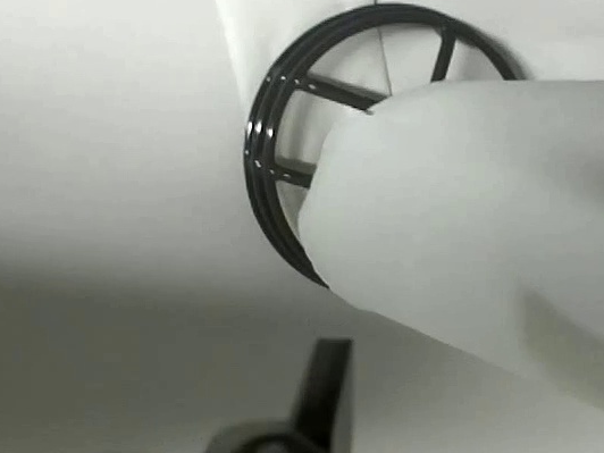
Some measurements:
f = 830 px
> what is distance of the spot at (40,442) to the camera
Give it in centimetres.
46.4
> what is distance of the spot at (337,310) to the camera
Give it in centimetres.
48.8
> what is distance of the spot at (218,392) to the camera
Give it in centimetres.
48.2
